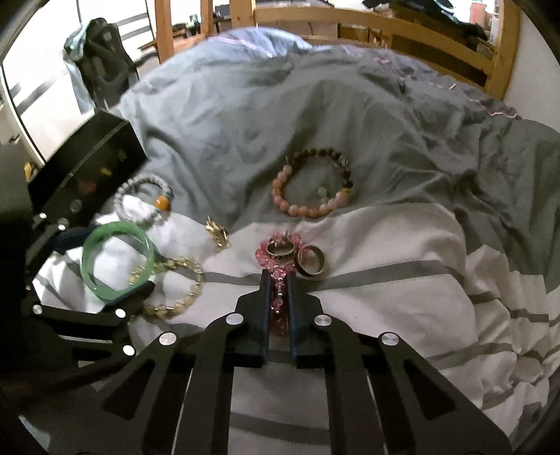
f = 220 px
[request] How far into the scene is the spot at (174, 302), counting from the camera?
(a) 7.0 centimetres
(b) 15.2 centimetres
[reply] (b)
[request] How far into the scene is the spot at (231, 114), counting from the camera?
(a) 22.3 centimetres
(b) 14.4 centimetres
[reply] (a)
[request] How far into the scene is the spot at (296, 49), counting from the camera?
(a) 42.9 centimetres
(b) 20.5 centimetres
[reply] (a)
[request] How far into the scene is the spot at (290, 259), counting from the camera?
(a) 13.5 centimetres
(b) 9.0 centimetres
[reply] (a)
